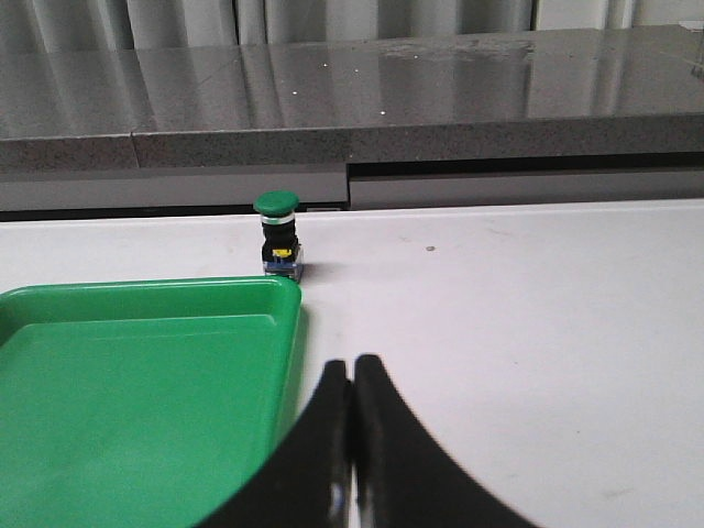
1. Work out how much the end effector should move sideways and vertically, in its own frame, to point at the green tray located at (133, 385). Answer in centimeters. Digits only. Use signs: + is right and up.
[-15, -15]
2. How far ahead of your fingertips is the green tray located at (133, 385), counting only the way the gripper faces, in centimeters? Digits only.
22
